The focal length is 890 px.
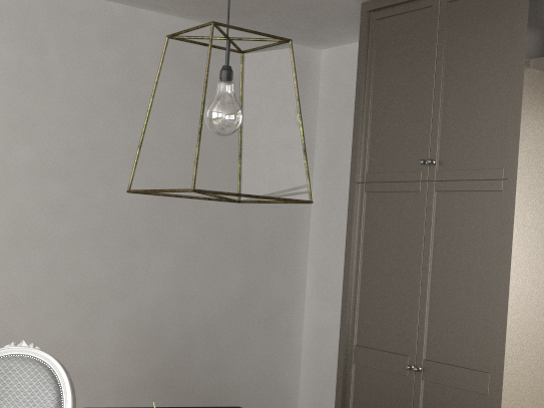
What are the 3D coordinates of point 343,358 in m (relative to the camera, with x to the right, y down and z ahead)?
(0.35, 0.76, 4.32)

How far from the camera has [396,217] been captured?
413cm

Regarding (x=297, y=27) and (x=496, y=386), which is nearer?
(x=496, y=386)

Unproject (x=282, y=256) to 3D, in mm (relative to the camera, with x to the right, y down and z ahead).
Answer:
(61, 318, 5400)

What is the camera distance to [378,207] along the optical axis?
4.24 meters

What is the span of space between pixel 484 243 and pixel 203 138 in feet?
6.48

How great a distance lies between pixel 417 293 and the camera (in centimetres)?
396

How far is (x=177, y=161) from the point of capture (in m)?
5.00

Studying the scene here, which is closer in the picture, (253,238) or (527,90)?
(527,90)

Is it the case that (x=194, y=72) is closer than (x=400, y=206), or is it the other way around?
(x=400, y=206)

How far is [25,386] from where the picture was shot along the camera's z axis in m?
2.60

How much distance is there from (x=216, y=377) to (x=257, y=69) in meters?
3.31

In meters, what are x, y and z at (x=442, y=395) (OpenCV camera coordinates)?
(0.74, 0.83, 3.80)

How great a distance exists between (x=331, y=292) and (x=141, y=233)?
3.95 ft

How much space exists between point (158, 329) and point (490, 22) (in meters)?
2.43

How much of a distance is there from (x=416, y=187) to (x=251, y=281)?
1.57 meters

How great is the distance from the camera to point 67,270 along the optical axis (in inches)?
182

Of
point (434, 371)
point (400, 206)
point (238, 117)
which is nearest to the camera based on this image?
point (238, 117)

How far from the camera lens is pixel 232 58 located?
5.20m

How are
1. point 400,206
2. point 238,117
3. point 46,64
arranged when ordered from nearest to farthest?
point 238,117 → point 400,206 → point 46,64

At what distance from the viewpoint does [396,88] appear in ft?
13.8

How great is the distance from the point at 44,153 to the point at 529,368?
102 inches

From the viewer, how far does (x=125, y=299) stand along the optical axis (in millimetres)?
4818
